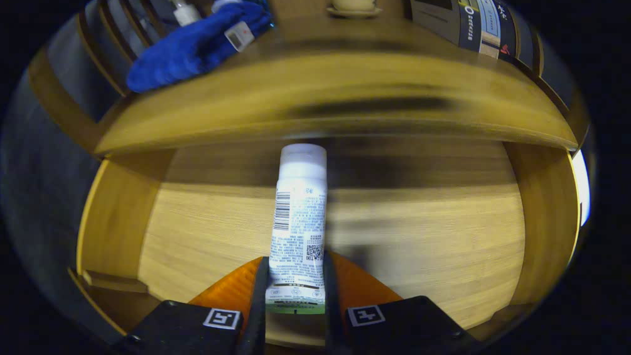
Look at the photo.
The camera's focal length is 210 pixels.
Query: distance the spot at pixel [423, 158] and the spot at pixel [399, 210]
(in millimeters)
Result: 61
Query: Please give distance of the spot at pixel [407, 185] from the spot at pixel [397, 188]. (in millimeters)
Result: 10
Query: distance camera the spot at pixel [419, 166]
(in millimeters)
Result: 169
